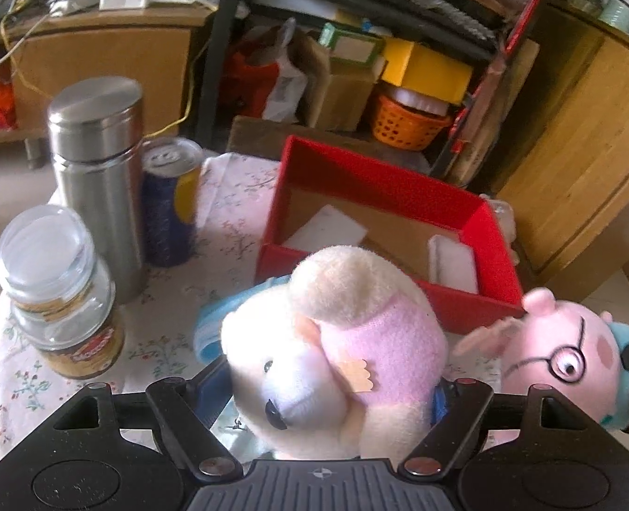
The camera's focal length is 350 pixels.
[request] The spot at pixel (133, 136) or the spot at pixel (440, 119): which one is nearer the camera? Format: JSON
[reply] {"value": "spot at pixel (133, 136)"}
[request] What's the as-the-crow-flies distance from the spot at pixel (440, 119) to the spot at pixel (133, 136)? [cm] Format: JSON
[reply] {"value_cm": 84.3}
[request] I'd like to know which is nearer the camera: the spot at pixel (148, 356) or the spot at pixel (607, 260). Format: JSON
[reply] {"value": "spot at pixel (148, 356)"}
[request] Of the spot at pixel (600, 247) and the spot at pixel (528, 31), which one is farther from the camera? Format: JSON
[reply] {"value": "spot at pixel (600, 247)"}
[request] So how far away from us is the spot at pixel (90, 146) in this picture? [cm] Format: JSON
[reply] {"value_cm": 16.1}
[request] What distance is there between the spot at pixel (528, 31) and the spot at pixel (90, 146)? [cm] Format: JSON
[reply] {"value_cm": 79.5}
